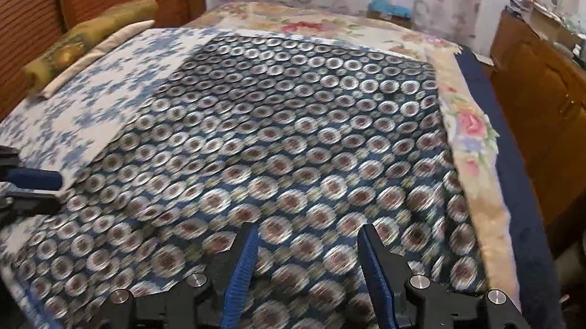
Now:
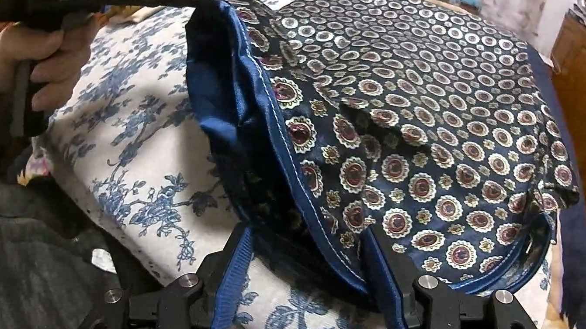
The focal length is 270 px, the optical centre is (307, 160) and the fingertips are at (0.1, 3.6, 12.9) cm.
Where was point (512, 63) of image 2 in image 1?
[417, 113]
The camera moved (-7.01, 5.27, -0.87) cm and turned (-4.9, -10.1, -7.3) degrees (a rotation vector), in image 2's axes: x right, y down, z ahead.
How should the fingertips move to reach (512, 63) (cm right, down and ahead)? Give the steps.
Same point in image 1: (417, 113)
Lens distortion: too large to triangulate
Estimated depth ≈ 19.4 cm
Right of the camera ≈ 20.1 cm
Down from the camera ≈ -9.4 cm
From the fingertips = (right, down, depth) - fingertips = (20.1, -9.4, 19.4) - (0.1, 3.6, 12.9) = (20.0, -13.0, 6.5) cm
If I closed now, would that point be between the fingertips? no
